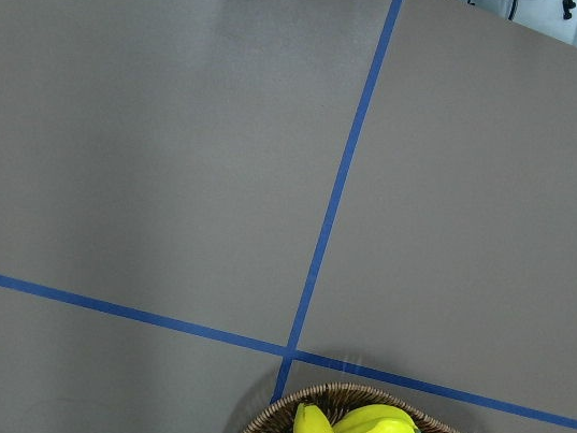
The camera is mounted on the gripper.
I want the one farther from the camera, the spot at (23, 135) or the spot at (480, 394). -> That would be the spot at (480, 394).
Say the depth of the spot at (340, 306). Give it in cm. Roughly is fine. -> Roughly 51cm from the viewpoint.
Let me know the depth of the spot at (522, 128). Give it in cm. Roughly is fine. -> Close to 54cm.
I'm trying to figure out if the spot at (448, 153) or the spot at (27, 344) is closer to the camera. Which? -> The closer one is the spot at (27, 344).
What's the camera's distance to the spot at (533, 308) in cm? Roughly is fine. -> Roughly 54cm.
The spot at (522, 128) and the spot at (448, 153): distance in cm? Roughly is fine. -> It comes to 9cm.
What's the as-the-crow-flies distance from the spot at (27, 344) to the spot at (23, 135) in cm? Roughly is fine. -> It's about 19cm.
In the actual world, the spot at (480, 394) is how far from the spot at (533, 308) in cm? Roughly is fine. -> My estimate is 11cm.
